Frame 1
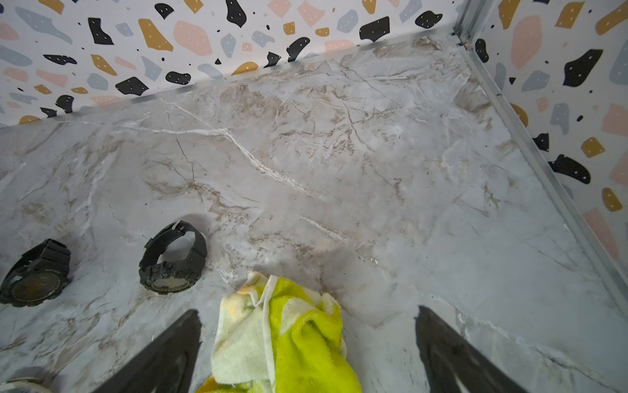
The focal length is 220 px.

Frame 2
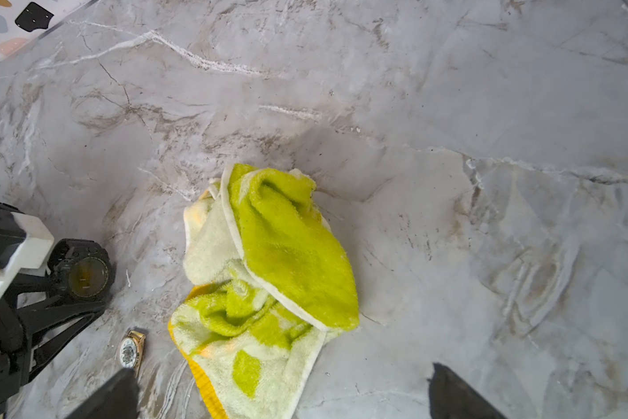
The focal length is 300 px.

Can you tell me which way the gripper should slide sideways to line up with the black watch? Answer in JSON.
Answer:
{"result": "left"}
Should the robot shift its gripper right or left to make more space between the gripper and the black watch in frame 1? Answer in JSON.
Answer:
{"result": "right"}
